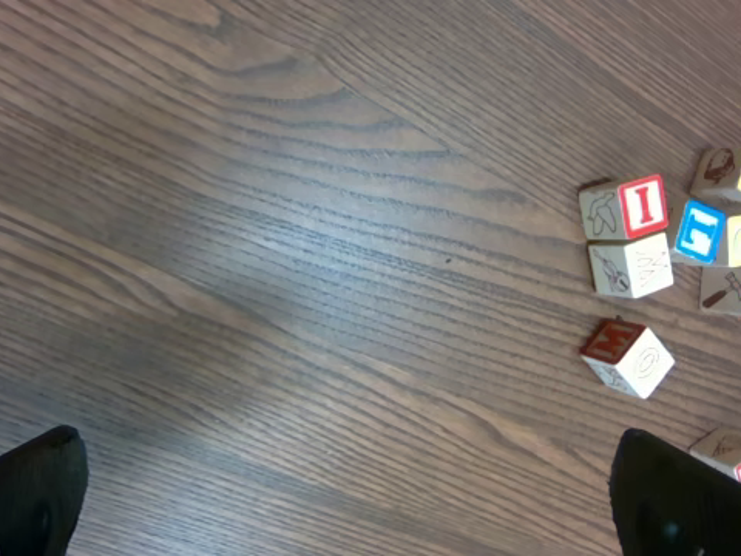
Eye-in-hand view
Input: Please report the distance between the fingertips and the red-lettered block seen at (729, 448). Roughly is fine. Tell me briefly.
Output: I'd put it at 35 centimetres.
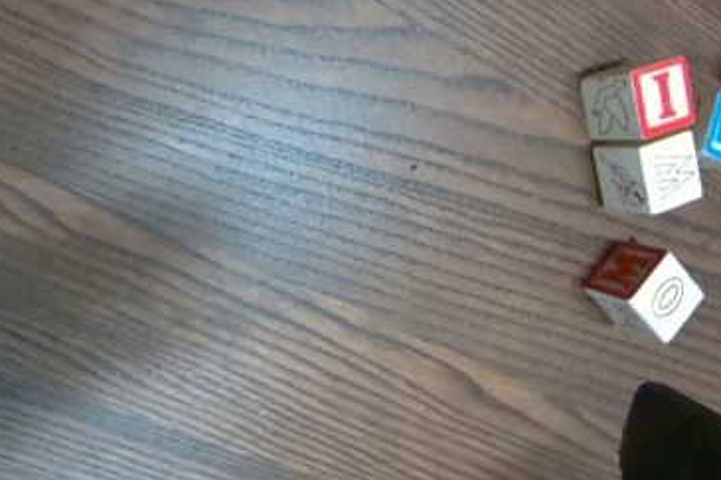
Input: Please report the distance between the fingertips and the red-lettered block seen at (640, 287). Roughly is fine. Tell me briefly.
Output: I'd put it at 24 centimetres.
